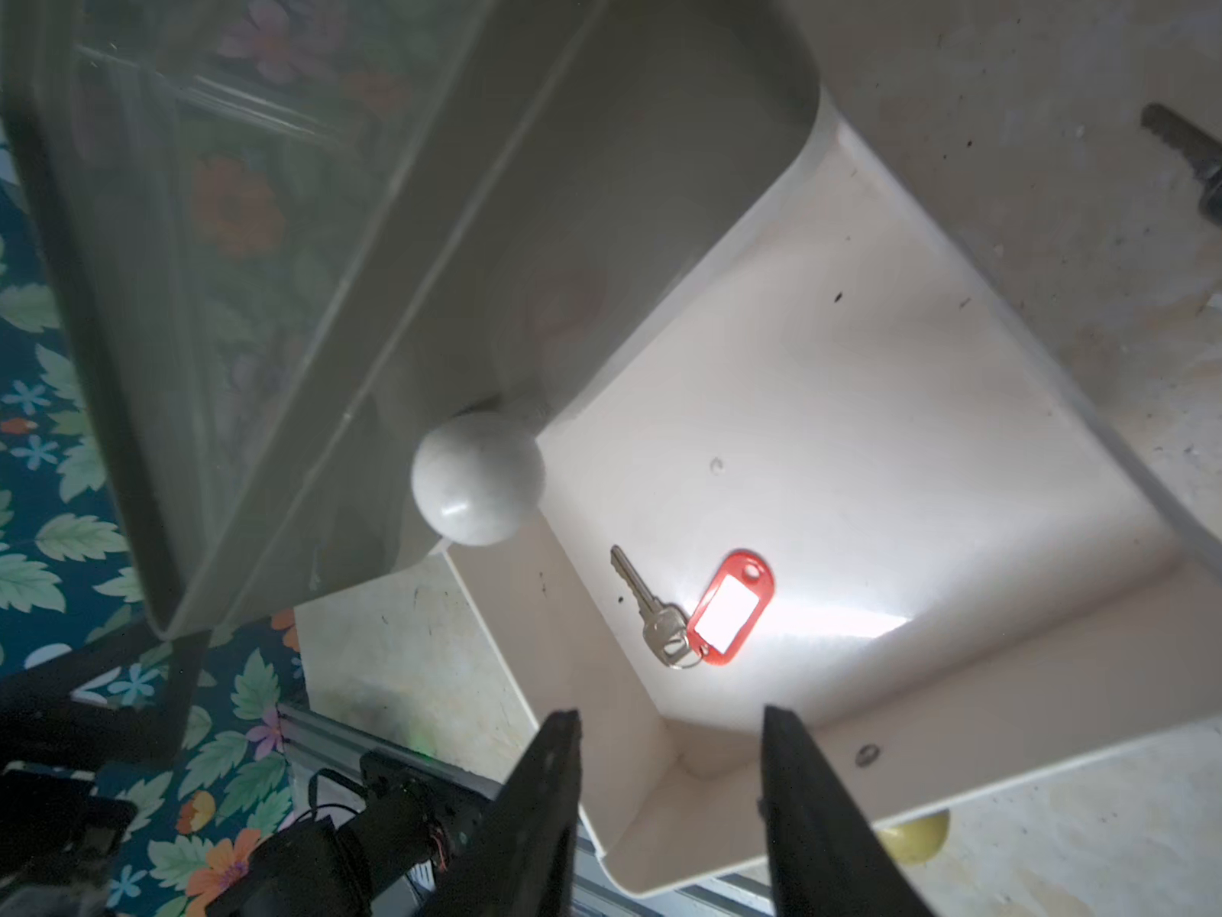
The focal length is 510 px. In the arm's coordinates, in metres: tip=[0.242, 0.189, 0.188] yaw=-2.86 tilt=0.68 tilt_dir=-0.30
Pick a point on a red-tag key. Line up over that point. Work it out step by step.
Red-tag key: at (732, 610)
Where the gripper would land: (822, 573)
Gap right in the picture ≈ -0.033 m
Gap up in the picture ≈ -0.021 m
Picture right, in the arm's axes = (cos(yaw), sin(yaw)) = (cos(-2.86), sin(-2.86)) = (-0.961, -0.278)
Picture up, in the arm's axes = (-sin(yaw), cos(yaw)) = (0.278, -0.961)
Move = gap right × picture right + gap up × picture up = -0.033 × (-0.961, -0.278) + (-0.021) × (0.278, -0.961) = (0.026, 0.029) m
Goal = tip + move = (0.242, 0.189) + (0.026, 0.029) = (0.268, 0.218) m
Distance to move = √(0.026² + 0.029²) = 0.039 m
Lined up to begin with (within 0.02 m)? 0.039 ≥ 0.02, so no
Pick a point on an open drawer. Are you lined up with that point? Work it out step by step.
Open drawer: at (1012, 443)
Where the gripper would land: (822, 573)
Gap right in the picture ≈ 0.052 m
Gap up in the picture ≈ 0.045 m
Picture right, in the arm's axes = (cos(yaw), sin(yaw)) = (cos(-2.86), sin(-2.86)) = (-0.961, -0.278)
Picture up, in the arm's axes = (-sin(yaw), cos(yaw)) = (0.278, -0.961)
Move = gap right × picture right + gap up × picture up = 0.052 × (-0.961, -0.278) + 0.045 × (0.278, -0.961) = (-0.037, -0.058) m
Goal = tip + move = (0.242, 0.189) + (-0.037, -0.058) = (0.205, 0.131) m
Distance to move = √((-0.037)² + (-0.058)²) = 0.069 m
Lined up (within 0.02 m)? 0.069 ≥ 0.02, so no
